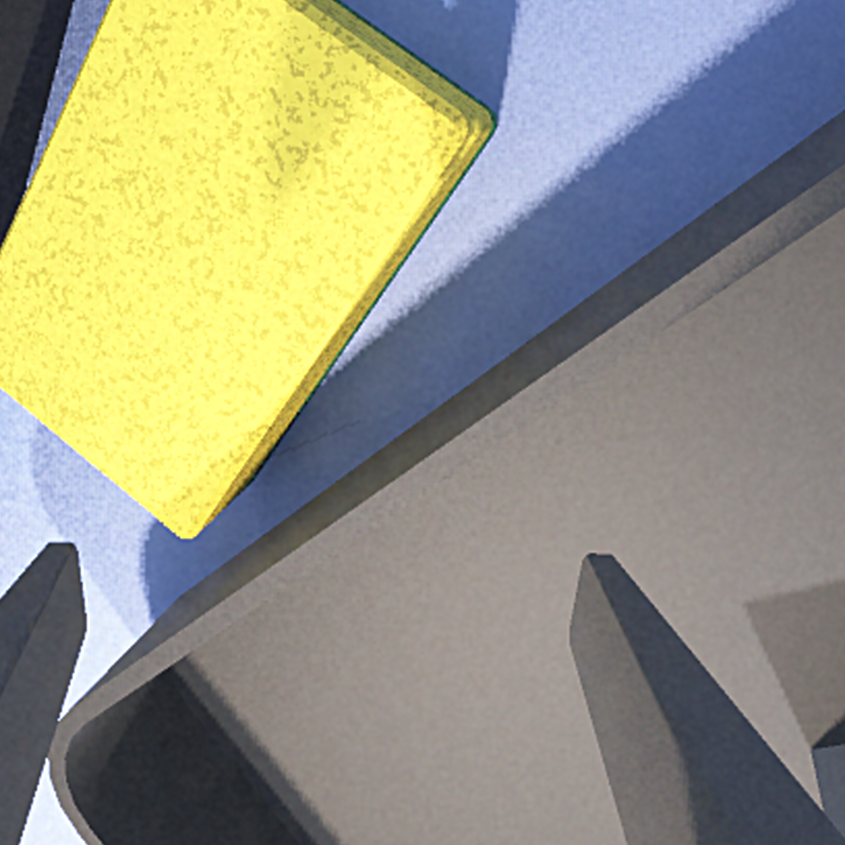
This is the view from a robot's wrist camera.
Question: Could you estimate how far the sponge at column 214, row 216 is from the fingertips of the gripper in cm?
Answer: 8.4 centimeters

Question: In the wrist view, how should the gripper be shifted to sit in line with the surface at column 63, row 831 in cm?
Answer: Left by 9.1 centimeters, then down by 19.1 centimeters

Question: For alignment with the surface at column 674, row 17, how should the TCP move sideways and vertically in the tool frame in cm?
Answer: Right by 6.5 centimeters, then up by 6.7 centimeters

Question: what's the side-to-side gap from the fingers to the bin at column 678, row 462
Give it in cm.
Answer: Right by 7.3 centimeters

